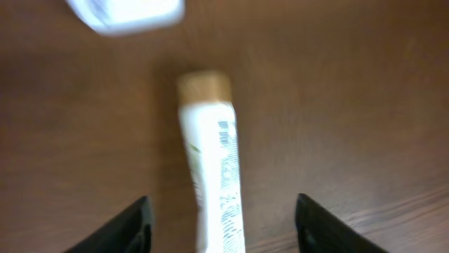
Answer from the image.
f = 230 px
How far away from the fingertips is the tube near (206, 109)?
97 mm
